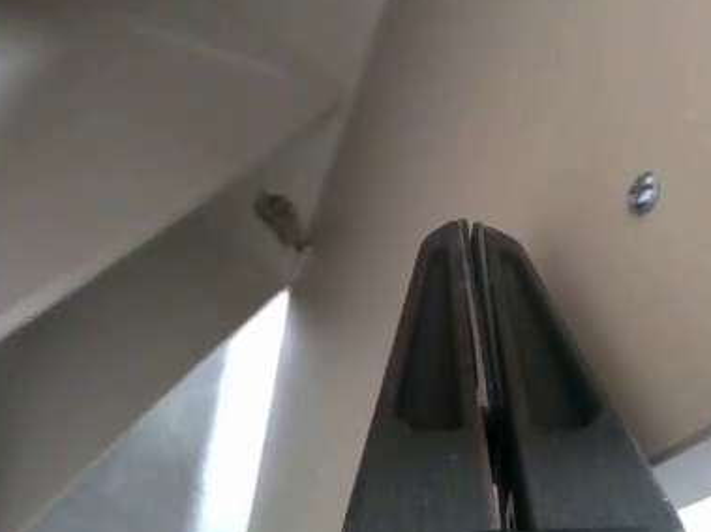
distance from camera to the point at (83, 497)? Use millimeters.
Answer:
Around 640 mm.
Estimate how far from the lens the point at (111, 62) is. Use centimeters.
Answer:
About 44.1 cm.
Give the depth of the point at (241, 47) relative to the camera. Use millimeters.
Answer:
Around 484 mm.
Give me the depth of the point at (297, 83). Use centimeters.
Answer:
It's about 47.9 cm away.
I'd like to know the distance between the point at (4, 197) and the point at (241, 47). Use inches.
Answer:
The distance is about 8.3 in.
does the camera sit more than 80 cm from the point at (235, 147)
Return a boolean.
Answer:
false
